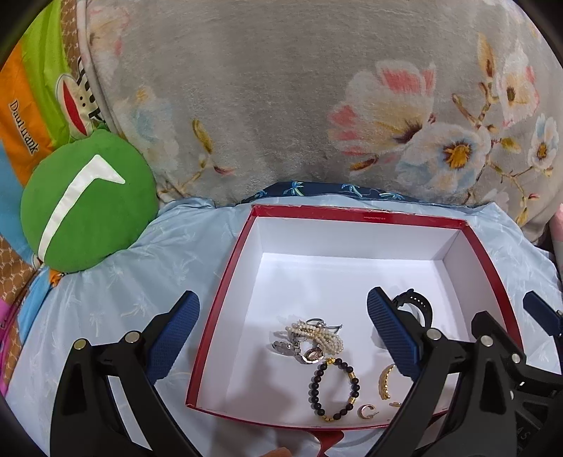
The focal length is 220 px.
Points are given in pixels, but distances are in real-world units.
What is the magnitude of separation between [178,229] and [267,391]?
0.32 metres

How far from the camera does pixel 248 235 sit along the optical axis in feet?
0.86

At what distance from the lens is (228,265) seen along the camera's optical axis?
0.21 meters

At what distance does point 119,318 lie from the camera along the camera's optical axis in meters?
0.24

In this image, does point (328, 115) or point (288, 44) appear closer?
point (288, 44)

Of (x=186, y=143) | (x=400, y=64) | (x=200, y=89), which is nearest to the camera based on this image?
(x=400, y=64)

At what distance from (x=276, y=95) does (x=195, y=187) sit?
26.0 centimetres

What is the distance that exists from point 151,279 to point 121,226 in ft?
0.54

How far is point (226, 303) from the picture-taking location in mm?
197

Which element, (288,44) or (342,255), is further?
(342,255)

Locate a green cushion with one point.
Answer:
[84, 200]

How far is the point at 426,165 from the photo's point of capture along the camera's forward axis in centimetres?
33.1

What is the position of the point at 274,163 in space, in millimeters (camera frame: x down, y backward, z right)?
(-117, -384, -12)

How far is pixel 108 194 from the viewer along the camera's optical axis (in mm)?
333

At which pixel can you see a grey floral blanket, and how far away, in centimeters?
(281, 105), 29.5 centimeters

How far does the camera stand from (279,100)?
0.29 metres

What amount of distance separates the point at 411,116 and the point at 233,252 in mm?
334

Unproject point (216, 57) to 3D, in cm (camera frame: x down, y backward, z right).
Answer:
(-25.4, -23.7, -9.6)

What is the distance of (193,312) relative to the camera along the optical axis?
0.10 meters

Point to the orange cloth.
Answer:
[24,130]
